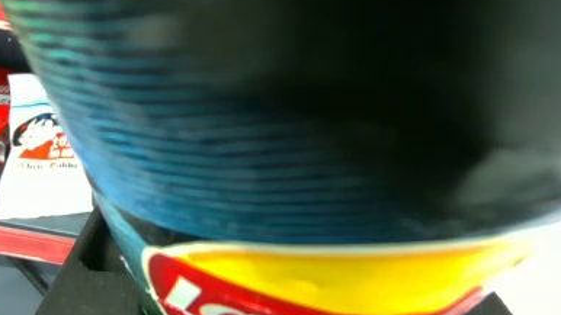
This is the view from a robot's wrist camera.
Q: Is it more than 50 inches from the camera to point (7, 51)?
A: No
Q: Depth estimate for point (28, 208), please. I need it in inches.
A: 23.3
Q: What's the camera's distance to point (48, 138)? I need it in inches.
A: 24.5
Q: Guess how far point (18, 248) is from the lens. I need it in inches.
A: 23.6
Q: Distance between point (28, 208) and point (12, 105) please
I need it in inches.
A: 6.5
